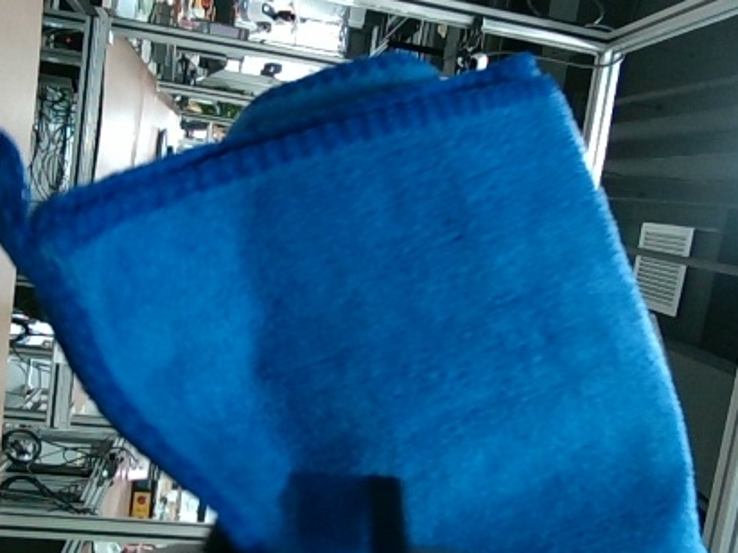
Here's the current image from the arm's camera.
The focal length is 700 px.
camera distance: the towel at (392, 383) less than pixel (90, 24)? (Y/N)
Y.
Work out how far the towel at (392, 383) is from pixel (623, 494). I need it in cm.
6.1 cm.
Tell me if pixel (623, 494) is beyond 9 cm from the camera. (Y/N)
Y.
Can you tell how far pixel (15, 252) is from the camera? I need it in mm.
113 mm.
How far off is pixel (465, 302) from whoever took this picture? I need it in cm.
14.5 cm.
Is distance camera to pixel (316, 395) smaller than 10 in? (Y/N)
Y.
